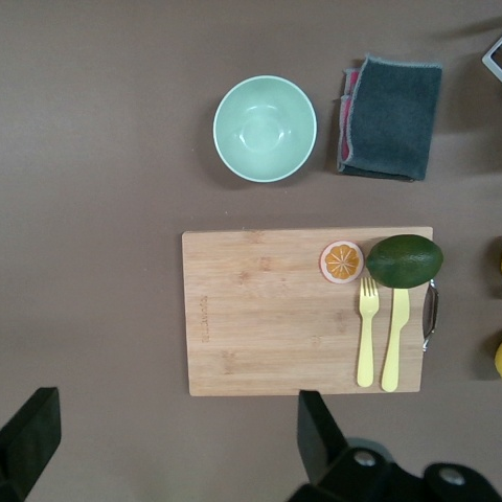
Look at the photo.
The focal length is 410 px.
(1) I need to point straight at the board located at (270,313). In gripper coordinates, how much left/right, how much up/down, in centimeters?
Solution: right 9.8 cm, down 6.9 cm
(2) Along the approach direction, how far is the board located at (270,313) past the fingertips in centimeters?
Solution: ~39.0 cm
